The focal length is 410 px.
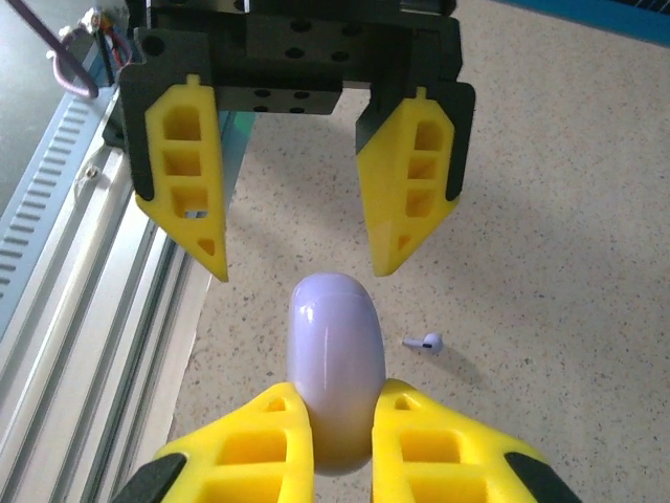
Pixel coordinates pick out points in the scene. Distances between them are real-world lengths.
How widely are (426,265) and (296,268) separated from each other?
0.385 ft

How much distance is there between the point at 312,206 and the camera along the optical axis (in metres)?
0.37

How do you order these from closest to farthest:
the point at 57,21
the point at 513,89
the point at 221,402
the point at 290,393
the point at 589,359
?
the point at 290,393
the point at 221,402
the point at 589,359
the point at 57,21
the point at 513,89

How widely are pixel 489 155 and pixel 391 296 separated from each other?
196mm

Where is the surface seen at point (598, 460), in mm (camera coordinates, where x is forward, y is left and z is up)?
(333, -215, -168)

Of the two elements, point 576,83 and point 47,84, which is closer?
point 47,84

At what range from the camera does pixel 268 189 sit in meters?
0.37

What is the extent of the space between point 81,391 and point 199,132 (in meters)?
0.25

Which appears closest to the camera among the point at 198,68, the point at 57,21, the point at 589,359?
the point at 198,68

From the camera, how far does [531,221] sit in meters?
0.41

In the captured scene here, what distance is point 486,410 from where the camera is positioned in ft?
1.09

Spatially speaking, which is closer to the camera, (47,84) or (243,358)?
(243,358)

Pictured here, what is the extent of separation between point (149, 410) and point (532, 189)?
40.6cm

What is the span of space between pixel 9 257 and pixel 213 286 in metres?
0.16

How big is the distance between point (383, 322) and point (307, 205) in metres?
0.12

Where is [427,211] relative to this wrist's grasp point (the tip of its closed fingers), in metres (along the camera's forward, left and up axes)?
(0.053, -0.031, 0.051)

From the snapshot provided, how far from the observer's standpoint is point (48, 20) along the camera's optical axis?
40.4 centimetres

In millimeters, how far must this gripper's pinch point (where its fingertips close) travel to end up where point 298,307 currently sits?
25

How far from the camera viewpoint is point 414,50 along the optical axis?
131mm

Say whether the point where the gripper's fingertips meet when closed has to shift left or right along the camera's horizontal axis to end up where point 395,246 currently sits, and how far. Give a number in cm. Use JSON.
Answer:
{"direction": "right", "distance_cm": 2.0}

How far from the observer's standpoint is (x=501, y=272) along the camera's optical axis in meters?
0.38

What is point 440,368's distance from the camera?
0.34 meters

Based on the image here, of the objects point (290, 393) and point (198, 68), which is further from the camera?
point (198, 68)

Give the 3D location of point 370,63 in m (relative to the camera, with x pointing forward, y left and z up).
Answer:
(0.149, -0.012, 0.070)

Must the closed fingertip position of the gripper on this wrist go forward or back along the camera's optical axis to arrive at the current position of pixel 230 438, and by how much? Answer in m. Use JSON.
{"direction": "back", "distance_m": 0.024}

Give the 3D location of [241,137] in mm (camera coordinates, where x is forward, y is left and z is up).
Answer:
(399, 93, 115)

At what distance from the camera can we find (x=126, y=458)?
0.28 m
